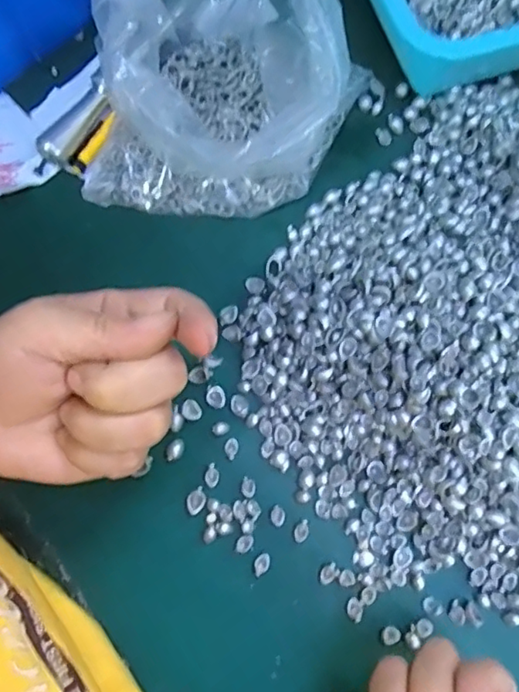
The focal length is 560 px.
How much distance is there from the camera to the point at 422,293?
0.312 metres

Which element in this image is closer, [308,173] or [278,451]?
[278,451]

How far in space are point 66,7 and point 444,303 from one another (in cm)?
36.8

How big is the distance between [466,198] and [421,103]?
81mm

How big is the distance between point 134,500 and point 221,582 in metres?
0.068

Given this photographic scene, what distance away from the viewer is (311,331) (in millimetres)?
327

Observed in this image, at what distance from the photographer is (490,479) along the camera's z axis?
11.82 inches

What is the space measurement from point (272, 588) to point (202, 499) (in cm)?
6.3

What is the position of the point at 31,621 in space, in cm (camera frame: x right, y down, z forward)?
(-9.1, 11.1, 22.8)

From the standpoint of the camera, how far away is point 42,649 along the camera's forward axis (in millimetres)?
226

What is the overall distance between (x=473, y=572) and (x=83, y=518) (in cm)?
22.4

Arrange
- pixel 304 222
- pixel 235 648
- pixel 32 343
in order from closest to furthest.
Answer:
pixel 32 343
pixel 235 648
pixel 304 222

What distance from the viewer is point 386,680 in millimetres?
238

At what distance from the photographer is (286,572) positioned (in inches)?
12.25

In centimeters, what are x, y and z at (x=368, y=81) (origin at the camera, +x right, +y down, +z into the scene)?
(7.7, -18.4, 39.2)

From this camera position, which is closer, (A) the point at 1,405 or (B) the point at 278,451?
(A) the point at 1,405

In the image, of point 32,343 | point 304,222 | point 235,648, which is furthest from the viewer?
point 304,222

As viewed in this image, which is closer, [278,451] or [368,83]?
[278,451]

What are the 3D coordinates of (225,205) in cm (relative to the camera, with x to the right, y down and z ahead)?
(-2.2, -9.2, 37.2)

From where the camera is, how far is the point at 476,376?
0.301 meters

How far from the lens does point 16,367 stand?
219 millimetres

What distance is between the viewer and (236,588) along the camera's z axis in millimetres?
312

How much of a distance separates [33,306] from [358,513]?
20.5 centimetres
